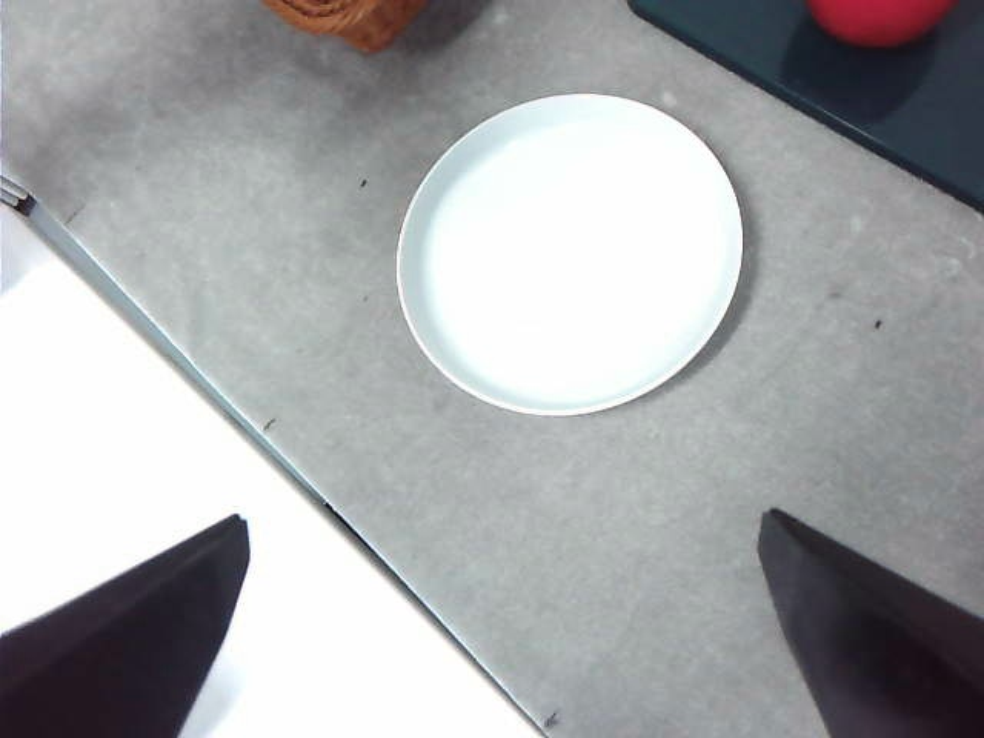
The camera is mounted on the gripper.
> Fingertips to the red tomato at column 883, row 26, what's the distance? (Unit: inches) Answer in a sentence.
Measured at the fingertips, my distance to the red tomato at column 883, row 26 is 13.9in.
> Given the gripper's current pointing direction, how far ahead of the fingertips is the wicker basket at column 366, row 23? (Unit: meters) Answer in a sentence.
The wicker basket at column 366, row 23 lies ahead of the gripper tips, along the gripper axis, by 0.365m.
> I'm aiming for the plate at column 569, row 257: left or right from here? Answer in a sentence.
The lateral correction needed for the plate at column 569, row 257 is to the right.
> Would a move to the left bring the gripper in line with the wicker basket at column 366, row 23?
yes
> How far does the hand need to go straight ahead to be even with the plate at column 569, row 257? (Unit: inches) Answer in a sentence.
Depth-wise, along the approach, the plate at column 569, row 257 lies in front of the fingers by 11.0in.
